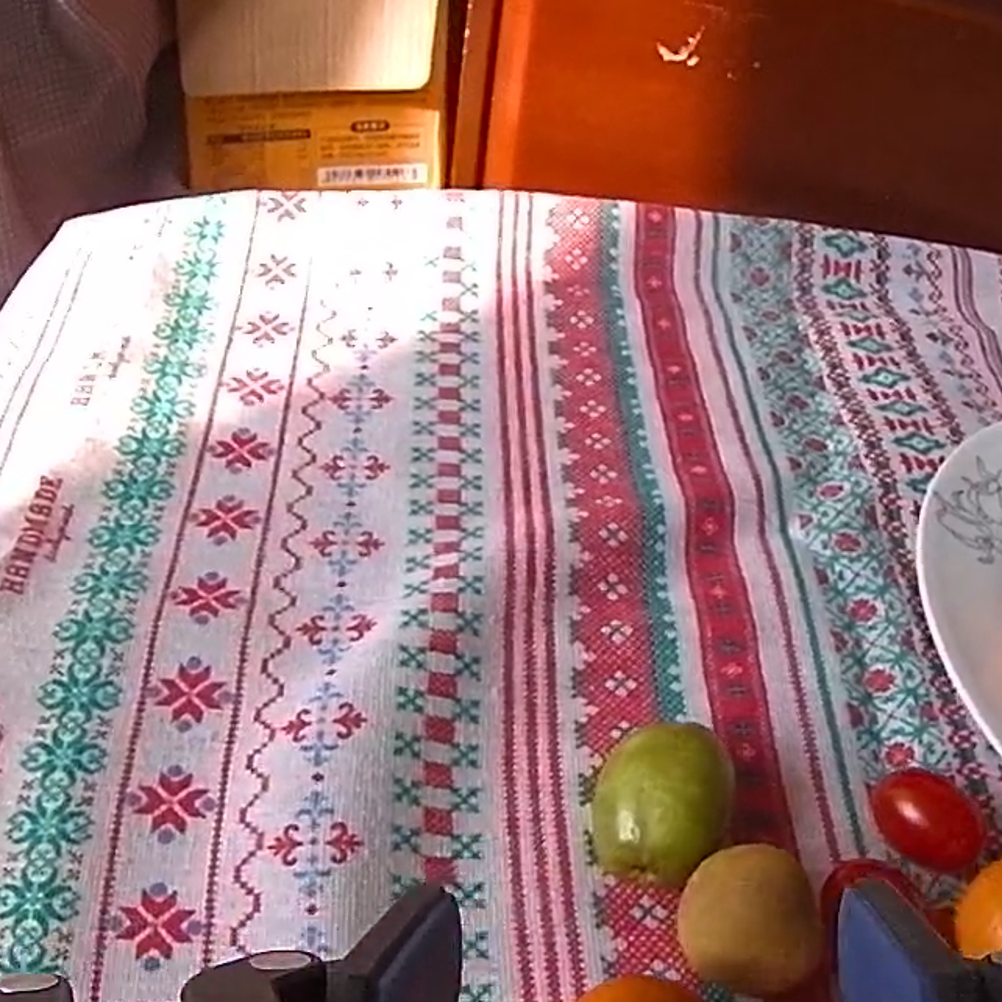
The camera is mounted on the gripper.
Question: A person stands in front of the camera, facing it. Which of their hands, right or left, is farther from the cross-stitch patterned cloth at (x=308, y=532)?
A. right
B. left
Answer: B.

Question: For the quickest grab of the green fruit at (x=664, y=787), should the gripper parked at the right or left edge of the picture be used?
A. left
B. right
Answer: B.

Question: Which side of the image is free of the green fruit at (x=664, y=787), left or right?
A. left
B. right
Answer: A.

